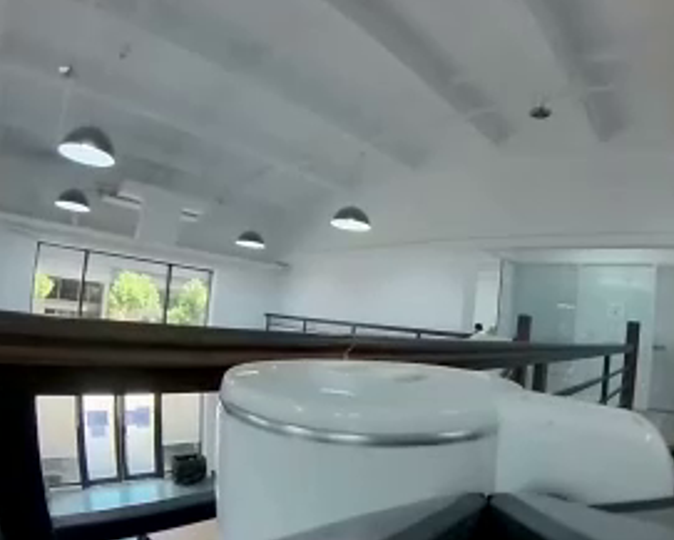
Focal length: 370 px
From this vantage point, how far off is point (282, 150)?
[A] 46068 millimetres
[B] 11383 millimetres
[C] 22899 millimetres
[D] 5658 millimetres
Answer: D
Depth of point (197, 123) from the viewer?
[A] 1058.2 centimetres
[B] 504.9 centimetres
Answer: B
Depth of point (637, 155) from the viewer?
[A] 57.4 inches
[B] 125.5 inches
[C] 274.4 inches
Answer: B
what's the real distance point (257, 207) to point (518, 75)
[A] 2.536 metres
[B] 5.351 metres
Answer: B
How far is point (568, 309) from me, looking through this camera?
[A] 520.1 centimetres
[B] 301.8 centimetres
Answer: A
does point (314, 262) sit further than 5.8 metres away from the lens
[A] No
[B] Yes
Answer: B
